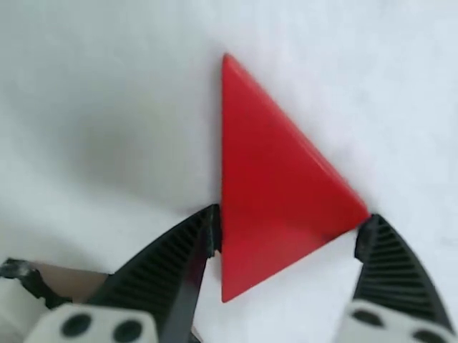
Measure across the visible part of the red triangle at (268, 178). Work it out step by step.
Actual size ≈ 4.0 cm
Edges: (222, 178), (341, 178)
Size in the image = 341 - 222 = 119 px
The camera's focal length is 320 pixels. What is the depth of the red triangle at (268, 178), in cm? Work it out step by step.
Distance from the camera = focal length · actual size / size in the image = 320 · 4.0 / 119 = 10.8 cm
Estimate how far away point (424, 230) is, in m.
0.115
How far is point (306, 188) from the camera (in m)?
0.110
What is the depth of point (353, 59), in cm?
9.0
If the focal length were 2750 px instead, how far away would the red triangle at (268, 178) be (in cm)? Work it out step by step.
Distance from the camera = focal length · actual size / size in the image = 2750 · 4.0 / 119 = 92.4 cm
